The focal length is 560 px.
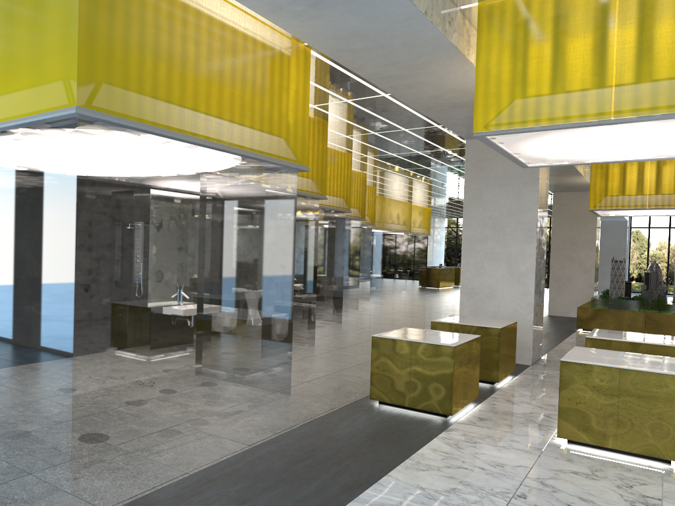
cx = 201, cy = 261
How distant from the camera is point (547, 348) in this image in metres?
15.5

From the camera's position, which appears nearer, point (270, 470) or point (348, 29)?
point (270, 470)

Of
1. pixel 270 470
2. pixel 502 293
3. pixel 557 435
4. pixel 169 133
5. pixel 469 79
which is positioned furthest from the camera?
pixel 502 293

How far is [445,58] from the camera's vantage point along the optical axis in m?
8.18

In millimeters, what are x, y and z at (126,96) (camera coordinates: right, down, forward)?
(-840, -1874, 6385)

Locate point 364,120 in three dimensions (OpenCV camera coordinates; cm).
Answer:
(421, -363, 1445)

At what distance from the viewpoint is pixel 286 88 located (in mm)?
9006

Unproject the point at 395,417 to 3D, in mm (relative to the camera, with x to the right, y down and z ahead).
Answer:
(2959, 2380, 8589)

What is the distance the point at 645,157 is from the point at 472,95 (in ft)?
9.12

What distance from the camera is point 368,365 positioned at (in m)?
12.4

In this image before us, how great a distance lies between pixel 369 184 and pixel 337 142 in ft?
36.7

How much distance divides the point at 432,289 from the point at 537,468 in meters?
35.7

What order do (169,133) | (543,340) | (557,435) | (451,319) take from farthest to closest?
(543,340) → (451,319) → (557,435) → (169,133)

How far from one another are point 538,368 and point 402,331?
5.16m

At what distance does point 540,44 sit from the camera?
714cm

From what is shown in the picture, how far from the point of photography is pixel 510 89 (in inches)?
290

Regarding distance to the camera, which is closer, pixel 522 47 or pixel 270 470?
pixel 270 470

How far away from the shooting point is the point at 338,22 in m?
7.03

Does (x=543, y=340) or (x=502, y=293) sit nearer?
(x=502, y=293)

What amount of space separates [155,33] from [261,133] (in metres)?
2.43

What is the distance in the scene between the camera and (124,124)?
6328 millimetres

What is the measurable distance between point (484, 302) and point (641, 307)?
9.01m

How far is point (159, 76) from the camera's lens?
22.3 ft
